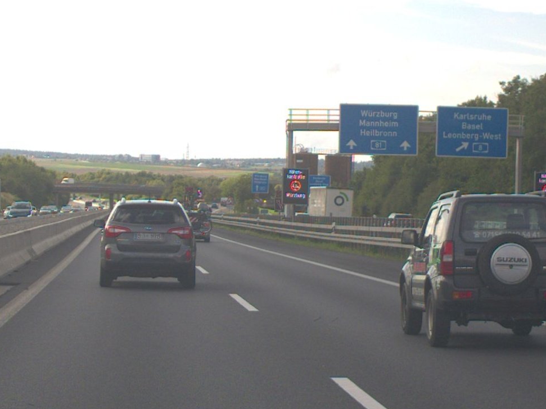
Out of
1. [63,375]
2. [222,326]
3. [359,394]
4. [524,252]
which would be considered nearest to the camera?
[359,394]

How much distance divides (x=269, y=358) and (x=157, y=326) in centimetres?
563

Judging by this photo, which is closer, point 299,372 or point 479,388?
point 479,388

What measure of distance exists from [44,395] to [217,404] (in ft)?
5.64

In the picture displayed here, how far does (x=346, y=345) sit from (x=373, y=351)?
103 centimetres

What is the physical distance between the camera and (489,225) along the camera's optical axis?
20.2 meters

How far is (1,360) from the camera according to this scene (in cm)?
1914

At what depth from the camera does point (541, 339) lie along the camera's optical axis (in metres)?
20.2

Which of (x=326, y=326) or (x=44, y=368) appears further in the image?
(x=326, y=326)

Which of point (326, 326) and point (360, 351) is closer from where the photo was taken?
point (360, 351)

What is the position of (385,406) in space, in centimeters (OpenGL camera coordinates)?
(88, -158, -1519)

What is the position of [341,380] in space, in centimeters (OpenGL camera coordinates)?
(62, -159, -1751)

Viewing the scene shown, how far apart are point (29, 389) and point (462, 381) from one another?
4039 mm

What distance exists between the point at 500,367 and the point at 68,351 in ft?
14.8

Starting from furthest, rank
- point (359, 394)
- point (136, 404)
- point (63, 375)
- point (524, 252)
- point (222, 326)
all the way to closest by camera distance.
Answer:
point (222, 326)
point (524, 252)
point (63, 375)
point (359, 394)
point (136, 404)

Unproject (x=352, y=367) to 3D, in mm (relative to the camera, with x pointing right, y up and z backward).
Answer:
(785, -1598, -19096)

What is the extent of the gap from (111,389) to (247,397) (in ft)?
4.06

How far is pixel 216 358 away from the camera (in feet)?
65.2

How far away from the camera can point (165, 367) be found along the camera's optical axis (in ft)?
61.8

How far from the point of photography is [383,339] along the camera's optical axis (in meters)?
23.4

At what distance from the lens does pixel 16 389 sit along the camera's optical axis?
16.3 m

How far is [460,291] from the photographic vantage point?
2078 cm

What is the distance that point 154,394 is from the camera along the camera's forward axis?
52.5ft
